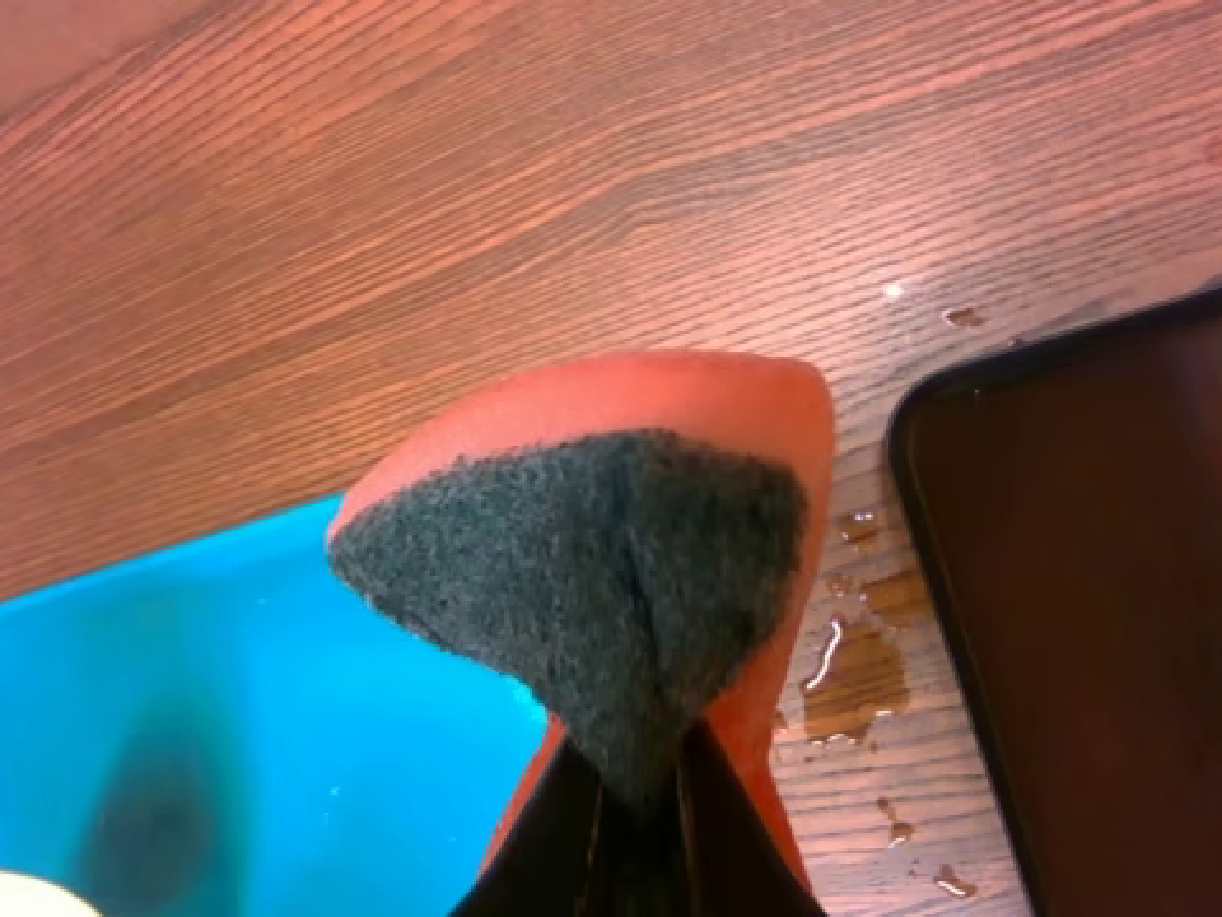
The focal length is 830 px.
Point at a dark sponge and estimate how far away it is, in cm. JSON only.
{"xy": [589, 559], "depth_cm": 8.2}
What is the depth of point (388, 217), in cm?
35.6
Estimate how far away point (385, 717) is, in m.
0.354
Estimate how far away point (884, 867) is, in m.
0.304
